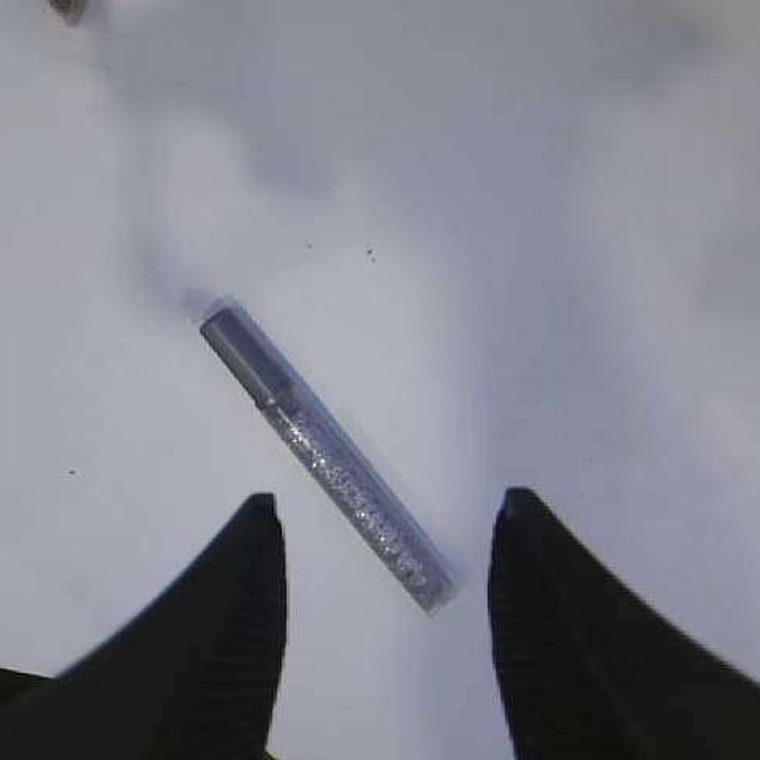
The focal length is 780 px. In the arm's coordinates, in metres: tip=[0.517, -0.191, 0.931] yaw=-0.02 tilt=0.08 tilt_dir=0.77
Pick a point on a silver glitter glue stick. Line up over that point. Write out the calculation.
Silver glitter glue stick: at (282, 396)
Going straight down, the gripper lands at: (352, 277)
Error right in the picture: about -0.023 m
Error up in the picture: about -0.034 m
Picture right, in the arm's axes = (cos(yaw), sin(yaw)) = (cos(-0.02), sin(-0.02)) = (1.000, -0.020)
Picture up, in the arm's axes = (-sin(yaw), cos(yaw)) = (0.020, 1.000)
Move = error right * picture right + error up * picture up = -0.023 * (1.000, -0.020) + (-0.034) * (0.020, 1.000) = (-0.024, -0.034) m
Target = tip + move = (0.517, -0.191) + (-0.024, -0.034) = (0.493, -0.225) m
Distance to move = sqrt((-0.024)^2 + (-0.034)^2) = 0.042 m
Lined up to begin with (within 0.02 m)? 0.042 >= 0.02, so no
